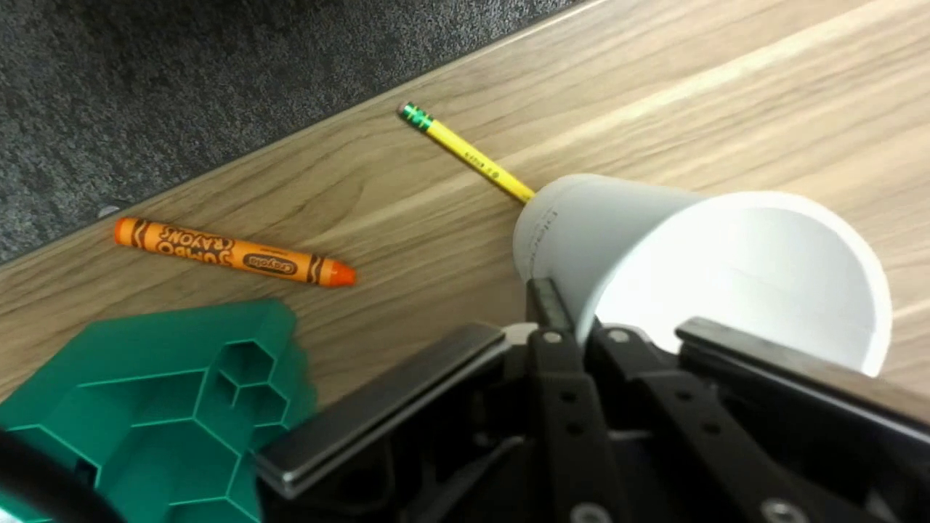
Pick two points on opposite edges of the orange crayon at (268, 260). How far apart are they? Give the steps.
Real span ≈ 12.0 cm
Edge pixels: (114, 228), (355, 279)
Span in pixels = √((355 − 114)² + (279 − 228)²) = 246 px
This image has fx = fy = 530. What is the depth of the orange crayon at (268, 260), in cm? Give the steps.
Distance = focal length × real span ÷ span in pixels = 530 × 12.0 ÷ 246 = 25.9 cm
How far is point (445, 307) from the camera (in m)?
0.31
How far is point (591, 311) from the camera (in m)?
0.14
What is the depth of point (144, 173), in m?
1.04
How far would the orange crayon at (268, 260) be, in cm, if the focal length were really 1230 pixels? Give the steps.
Distance = focal length × real span ÷ span in pixels = 1230 × 12.0 ÷ 246 = 60.0 cm
